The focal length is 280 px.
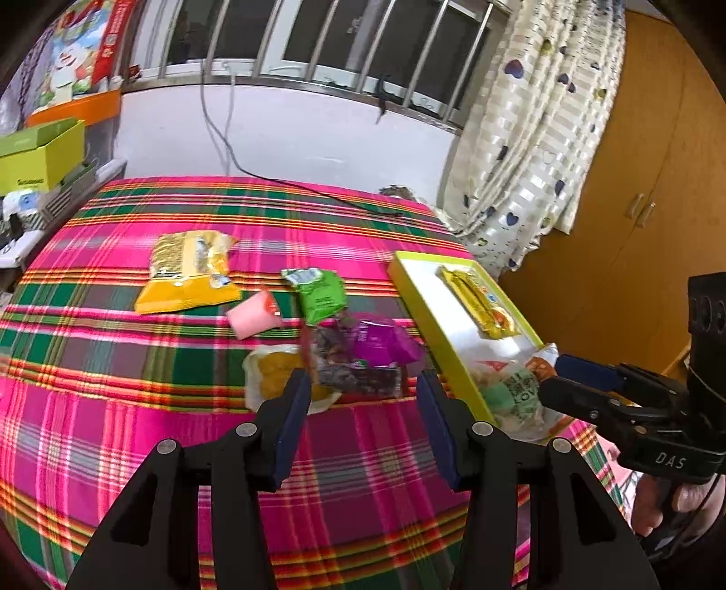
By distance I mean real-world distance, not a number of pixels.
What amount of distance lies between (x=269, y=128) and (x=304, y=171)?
0.17 metres

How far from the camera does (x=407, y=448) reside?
20.1cm

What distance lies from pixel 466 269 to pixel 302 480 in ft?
1.23

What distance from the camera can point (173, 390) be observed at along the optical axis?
0.17 metres

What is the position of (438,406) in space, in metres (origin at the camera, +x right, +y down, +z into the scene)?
(0.027, 0.035, 0.090)

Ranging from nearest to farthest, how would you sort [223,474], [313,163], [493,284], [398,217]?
[223,474]
[493,284]
[398,217]
[313,163]

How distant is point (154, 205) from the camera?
1.136 feet

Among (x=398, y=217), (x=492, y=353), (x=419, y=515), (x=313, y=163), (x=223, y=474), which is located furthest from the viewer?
(x=313, y=163)

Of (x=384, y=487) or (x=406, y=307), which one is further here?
(x=406, y=307)

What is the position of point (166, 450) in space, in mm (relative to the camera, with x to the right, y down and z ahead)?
(-59, 44, 60)

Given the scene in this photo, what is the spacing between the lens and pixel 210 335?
0.735 feet

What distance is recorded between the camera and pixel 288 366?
21.0 centimetres

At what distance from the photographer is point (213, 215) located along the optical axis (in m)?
0.36

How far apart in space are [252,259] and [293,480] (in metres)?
0.25

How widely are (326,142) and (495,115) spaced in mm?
494

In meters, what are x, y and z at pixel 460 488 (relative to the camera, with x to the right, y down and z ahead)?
(0.028, 0.051, 0.062)

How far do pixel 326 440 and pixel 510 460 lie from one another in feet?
0.51

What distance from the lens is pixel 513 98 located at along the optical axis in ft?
1.80

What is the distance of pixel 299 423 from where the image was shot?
3.59 inches

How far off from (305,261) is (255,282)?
0.250ft

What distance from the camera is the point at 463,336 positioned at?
1.042ft

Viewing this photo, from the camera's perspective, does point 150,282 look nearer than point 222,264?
Yes
